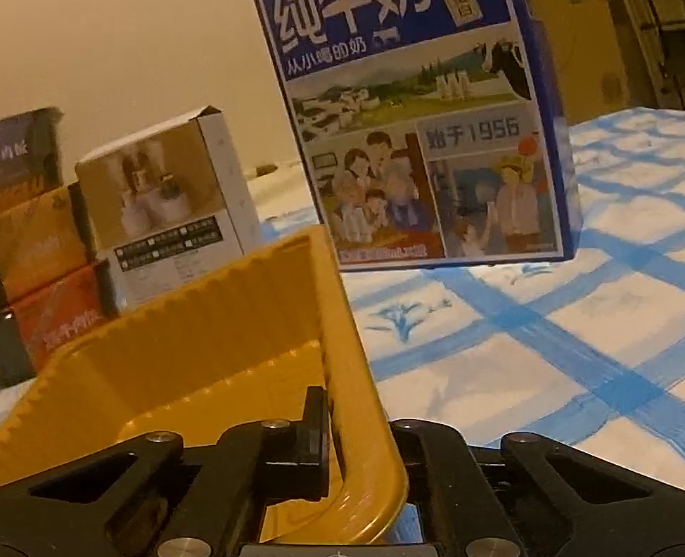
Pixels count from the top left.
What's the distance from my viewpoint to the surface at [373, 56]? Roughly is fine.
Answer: 38 centimeters.
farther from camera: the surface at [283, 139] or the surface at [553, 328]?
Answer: That's the surface at [283, 139].
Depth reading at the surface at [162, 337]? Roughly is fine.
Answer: Roughly 31 centimeters from the viewpoint.
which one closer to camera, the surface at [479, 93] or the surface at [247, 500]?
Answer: The surface at [247, 500], by the look of it.
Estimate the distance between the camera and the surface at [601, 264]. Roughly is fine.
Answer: The camera is 35 centimeters from the surface at [601, 264].
